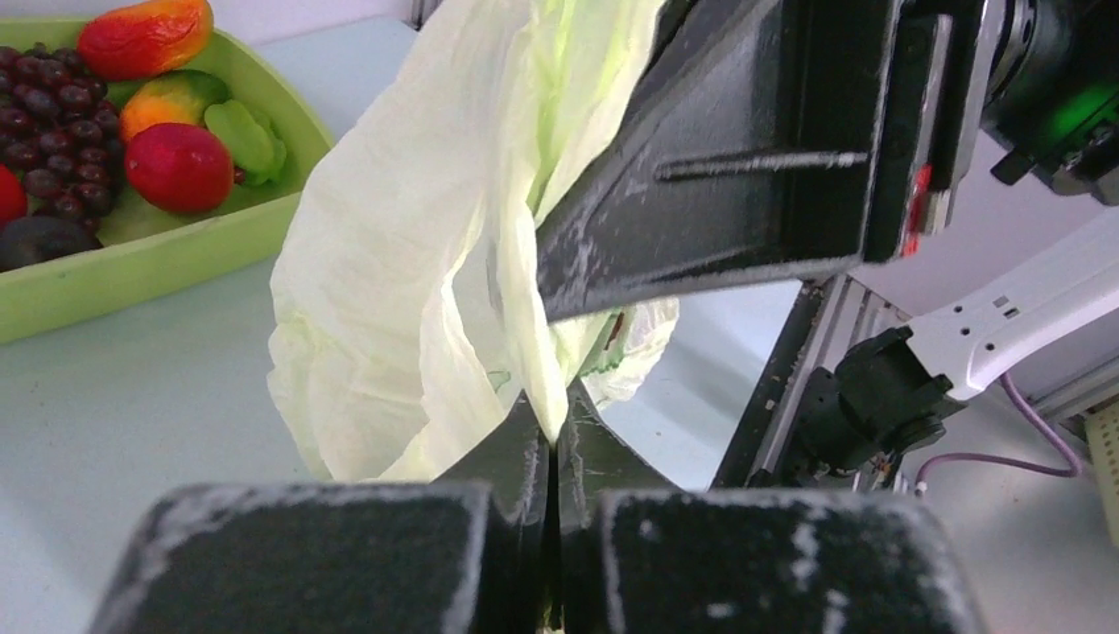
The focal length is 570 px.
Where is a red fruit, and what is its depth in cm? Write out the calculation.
Location: (176, 157)
Edge pixels: (178, 123), (178, 213)
Size in the image = 213 - 123 = 90 px
True size ≈ 7.1 cm
Distance from the camera = focal length * true size / size in the image = 570 * 7.1 / 90 = 45.0 cm
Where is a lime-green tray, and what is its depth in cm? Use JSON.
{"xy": [165, 251], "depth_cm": 38.8}
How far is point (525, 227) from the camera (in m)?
0.094
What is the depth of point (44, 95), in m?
0.442
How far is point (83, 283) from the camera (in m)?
0.363
